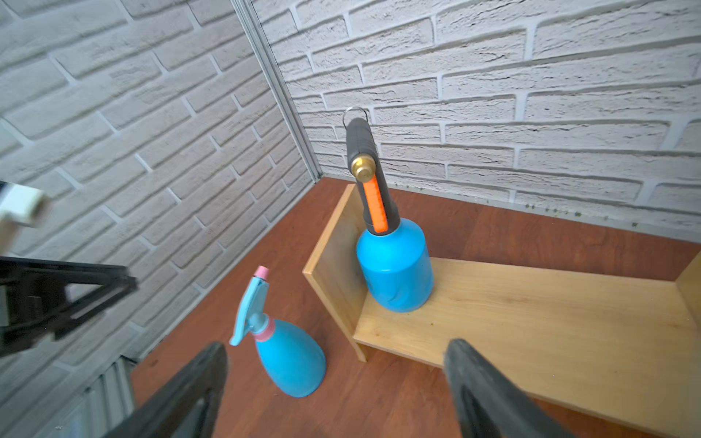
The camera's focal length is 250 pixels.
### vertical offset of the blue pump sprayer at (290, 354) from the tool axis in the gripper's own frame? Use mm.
It's 243 millimeters down in the gripper's frame.

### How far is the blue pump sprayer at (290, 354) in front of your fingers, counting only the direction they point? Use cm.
17.3 centimeters more.

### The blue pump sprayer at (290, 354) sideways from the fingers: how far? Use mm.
71 millimeters to the left.

